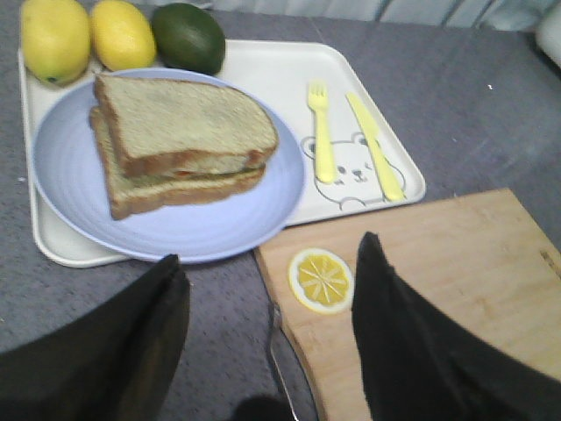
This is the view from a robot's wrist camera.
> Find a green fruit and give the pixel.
(189, 35)
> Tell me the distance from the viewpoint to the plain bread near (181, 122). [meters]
About 0.340 m
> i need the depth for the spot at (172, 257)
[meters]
About 0.111 m
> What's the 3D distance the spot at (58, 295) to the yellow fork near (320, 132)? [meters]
About 0.298 m
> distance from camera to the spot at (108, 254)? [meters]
About 0.323 m
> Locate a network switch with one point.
No network switch visible
